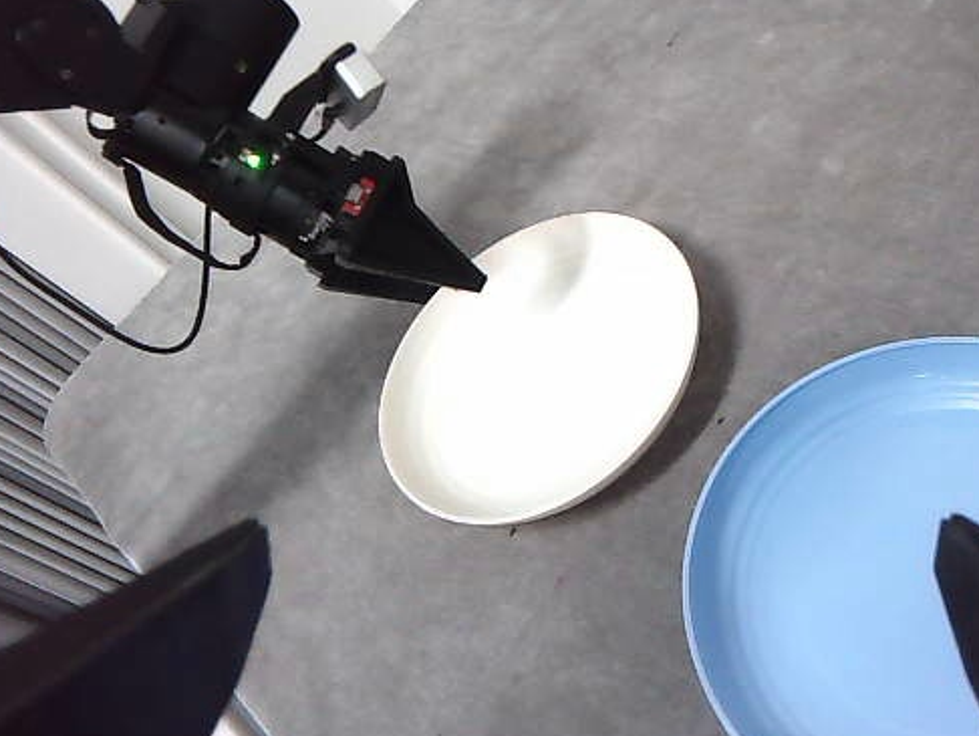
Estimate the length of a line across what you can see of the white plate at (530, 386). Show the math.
Physical size ≈ 19.4 cm
Opposite edges: (407, 492), (675, 250)
Size in the image = √((675 - 407)² + (492 - 250)²) = 361 px
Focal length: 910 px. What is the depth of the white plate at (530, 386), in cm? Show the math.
Depth = focal length · physical size / size in the image = 910 · 19.4 / 361 = 48.9 cm
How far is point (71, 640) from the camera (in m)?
0.089
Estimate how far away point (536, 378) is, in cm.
51.5
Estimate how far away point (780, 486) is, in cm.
40.0
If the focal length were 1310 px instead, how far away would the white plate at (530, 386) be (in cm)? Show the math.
Depth = focal length · physical size / size in the image = 1310 · 19.4 / 361 = 70.4 cm
